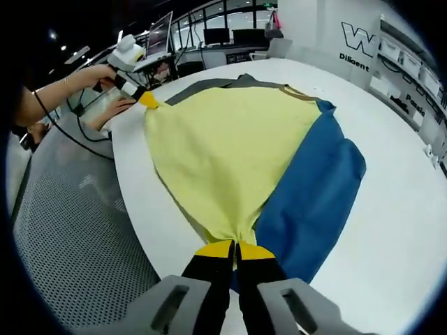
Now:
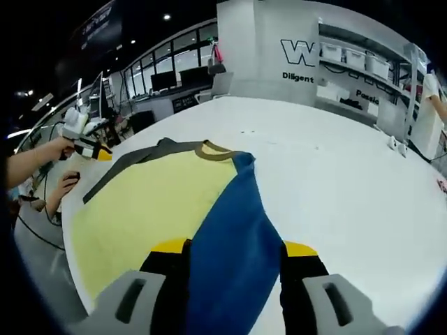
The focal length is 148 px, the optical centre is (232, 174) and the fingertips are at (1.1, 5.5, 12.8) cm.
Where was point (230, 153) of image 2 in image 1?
[313, 98]
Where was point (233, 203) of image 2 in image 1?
[325, 130]
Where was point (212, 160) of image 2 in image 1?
[298, 98]
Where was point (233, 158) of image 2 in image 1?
[317, 101]
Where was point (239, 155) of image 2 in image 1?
[321, 101]
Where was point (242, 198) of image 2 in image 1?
[331, 130]
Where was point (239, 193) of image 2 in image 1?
[328, 126]
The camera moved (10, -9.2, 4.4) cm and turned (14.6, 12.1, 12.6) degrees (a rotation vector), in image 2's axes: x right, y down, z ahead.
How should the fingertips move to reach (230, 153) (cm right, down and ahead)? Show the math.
Match in image 1: (313, 98)
Lens distortion: too large to triangulate
Depth by eye ≈ 32.8 cm
Right of the camera = (x - centre x) × depth / focal length = (230 - 232) × 32.8 / 148 = -0.4 cm
Down from the camera = (y - centre y) × depth / focal length = (153 - 174) × 32.8 / 148 = -4.7 cm
Offset = (right, down, depth) - fingertips = (-0.4, -4.7, 32.8) - (1.1, 5.5, 12.8) = (-1.5, -10.2, 20.0) cm
Between the fingers? no
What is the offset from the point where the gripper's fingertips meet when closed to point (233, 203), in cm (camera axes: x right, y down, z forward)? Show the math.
Match in image 1: (325, 130)
Lens distortion: too large to triangulate
Depth by eye ≈ 22.1 cm
Right of the camera = (x - centre x) × depth / focal length = (233 - 232) × 22.1 / 148 = 0.1 cm
Down from the camera = (y - centre y) × depth / focal length = (203 - 174) × 22.1 / 148 = 4.3 cm
Offset = (right, down, depth) - fingertips = (0.1, 4.3, 22.1) - (1.1, 5.5, 12.8) = (-1.0, -1.2, 9.3) cm
Between the fingers? no
